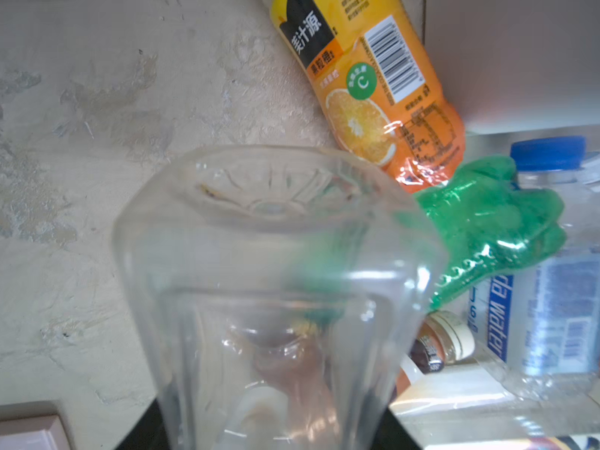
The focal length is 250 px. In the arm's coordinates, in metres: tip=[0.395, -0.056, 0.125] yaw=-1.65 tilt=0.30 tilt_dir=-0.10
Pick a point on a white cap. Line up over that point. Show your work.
White cap: pixel (448, 321)
Where the gripper would land: (262, 261)
Error right in the picture ≈ 0.142 m
Error up in the picture ≈ -0.040 m
Picture right, in the arm's axes = (cos(yaw), sin(yaw)) = (cos(-1.65), sin(-1.65)) = (-0.079, -0.997)
Picture up, in the arm's axes = (-sin(yaw), cos(yaw)) = (0.997, -0.079)
Move = error right × picture right + error up × picture up = 0.142 × (-0.079, -0.997) + (-0.040) × (0.997, -0.079) = (-0.051, -0.138) m
Goal = tip + move = (0.395, -0.056) + (-0.051, -0.138) = (0.344, -0.194) m
Length of the move = √((-0.051)² + (-0.138)²) = 0.147 m
Lined up to begin with (within 0.02 m)? 0.147 ≥ 0.02, so no
